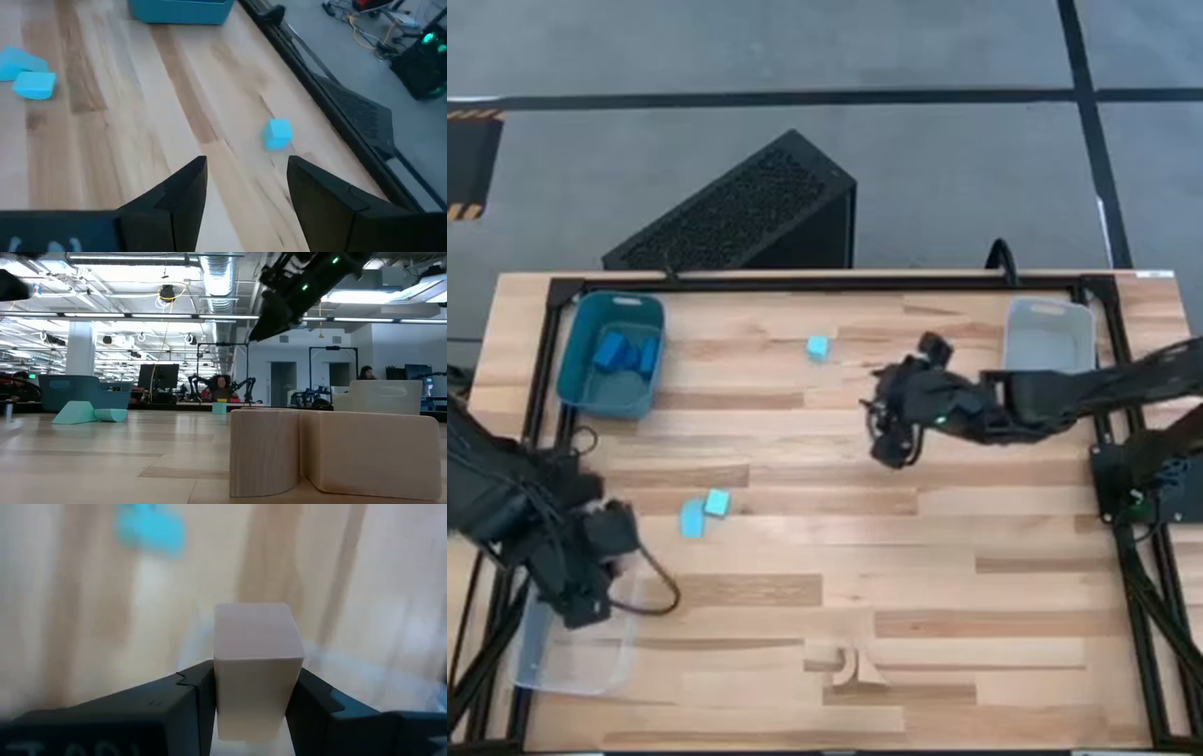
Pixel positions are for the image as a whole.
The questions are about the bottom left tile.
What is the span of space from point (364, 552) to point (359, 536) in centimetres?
1.6

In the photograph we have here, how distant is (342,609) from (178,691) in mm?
207

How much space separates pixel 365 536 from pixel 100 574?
248mm

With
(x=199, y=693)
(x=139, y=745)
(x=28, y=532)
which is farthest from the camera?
(x=28, y=532)

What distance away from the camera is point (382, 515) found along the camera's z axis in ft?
0.693

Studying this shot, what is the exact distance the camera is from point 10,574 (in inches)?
7.78

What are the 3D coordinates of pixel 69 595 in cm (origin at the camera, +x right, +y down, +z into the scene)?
(-14.2, -3.3, 20.3)

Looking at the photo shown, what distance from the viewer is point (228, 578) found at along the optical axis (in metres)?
0.210

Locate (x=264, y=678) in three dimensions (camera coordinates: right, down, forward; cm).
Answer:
(1.4, 1.6, 7.9)

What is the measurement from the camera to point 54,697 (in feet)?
0.701

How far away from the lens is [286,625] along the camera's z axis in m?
0.083

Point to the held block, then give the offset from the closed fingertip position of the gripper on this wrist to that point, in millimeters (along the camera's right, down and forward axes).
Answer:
(257, 661), offset (0, -9, -35)

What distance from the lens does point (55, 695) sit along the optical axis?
0.214 metres

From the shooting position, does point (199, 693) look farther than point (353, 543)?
No

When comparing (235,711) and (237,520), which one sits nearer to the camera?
(235,711)

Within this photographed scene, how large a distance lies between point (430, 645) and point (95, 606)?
1.095 ft

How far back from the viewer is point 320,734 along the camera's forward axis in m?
0.065

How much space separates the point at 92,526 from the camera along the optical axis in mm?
197
